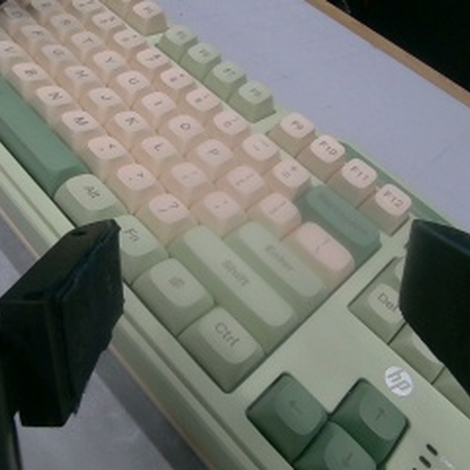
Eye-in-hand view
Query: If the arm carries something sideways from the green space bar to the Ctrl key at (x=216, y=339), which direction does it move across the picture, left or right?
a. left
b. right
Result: b.
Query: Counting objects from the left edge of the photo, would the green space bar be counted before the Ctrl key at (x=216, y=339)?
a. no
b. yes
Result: b.
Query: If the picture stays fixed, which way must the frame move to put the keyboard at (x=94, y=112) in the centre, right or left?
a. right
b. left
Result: b.
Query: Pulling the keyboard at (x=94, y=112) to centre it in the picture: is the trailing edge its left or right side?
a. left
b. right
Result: a.
